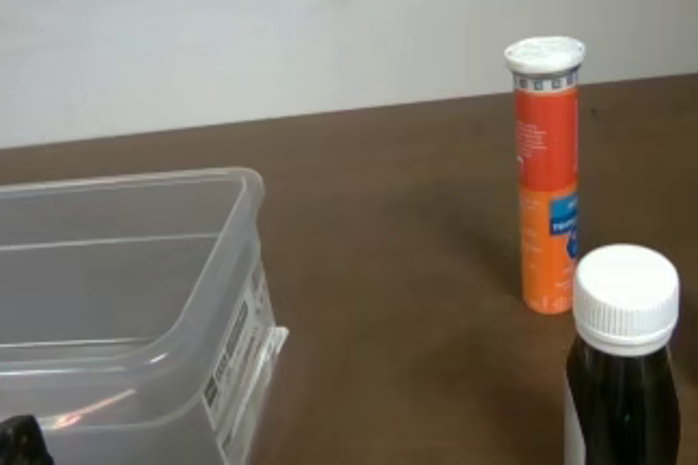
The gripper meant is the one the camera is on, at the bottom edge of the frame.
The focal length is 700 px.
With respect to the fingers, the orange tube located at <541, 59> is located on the right.
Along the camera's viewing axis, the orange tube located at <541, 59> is 294 mm out.
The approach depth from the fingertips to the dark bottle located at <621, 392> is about 96 mm.
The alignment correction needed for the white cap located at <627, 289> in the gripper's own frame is 70 mm to the right and 37 mm down.
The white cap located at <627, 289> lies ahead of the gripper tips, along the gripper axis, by 101 mm.
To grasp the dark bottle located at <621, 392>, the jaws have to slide right.
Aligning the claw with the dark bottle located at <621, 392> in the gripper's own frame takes 71 mm to the right and 70 mm down.
